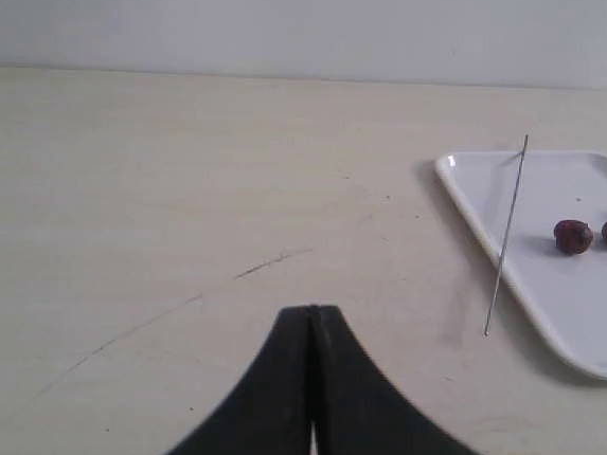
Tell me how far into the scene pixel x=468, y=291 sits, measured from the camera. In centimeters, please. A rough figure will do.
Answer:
roughly 38 cm
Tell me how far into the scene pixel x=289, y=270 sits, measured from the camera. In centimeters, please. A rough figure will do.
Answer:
roughly 38 cm
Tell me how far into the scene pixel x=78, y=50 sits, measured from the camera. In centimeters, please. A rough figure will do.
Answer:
roughly 63 cm
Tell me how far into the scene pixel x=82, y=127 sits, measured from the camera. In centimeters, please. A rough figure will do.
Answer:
roughly 53 cm
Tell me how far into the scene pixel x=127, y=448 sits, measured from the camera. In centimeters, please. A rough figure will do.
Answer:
roughly 27 cm
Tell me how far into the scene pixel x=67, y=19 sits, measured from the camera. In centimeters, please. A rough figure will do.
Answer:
roughly 61 cm
